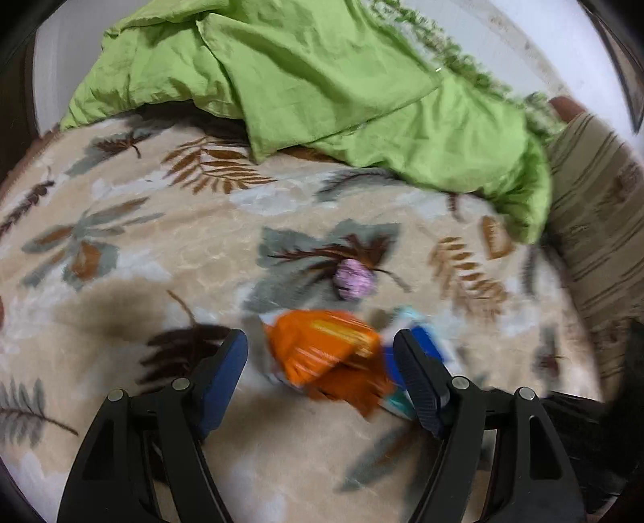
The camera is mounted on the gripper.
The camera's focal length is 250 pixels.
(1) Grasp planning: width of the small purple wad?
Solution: My estimate is 3.5 centimetres.
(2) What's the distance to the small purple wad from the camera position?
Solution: It's 19.9 centimetres away.
